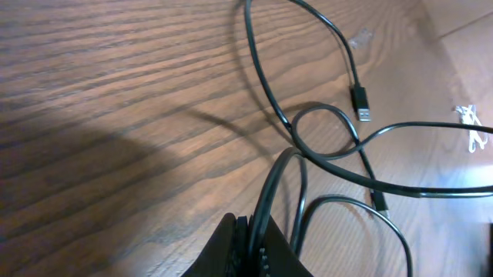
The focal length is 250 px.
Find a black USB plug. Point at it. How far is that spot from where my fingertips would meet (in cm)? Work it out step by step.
Where the fingertips would meet: pixel (245, 227), depth ≈ 9.5 cm
Black USB plug: pixel (358, 91), depth ≈ 27.4 cm
Forward = object depth − fingertip depth = 27.4 − 9.5 = 17.9 cm
Right of the fingertips ≈ 12.2 cm
Down from the fingertips ≈ -8.5 cm
Distance = √(forward² + right² + down²) = √(17.9² + 12.2² + (-8.5)²) = 23.3 cm
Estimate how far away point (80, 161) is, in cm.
11.1
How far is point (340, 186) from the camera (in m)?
0.222
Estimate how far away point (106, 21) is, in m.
0.135
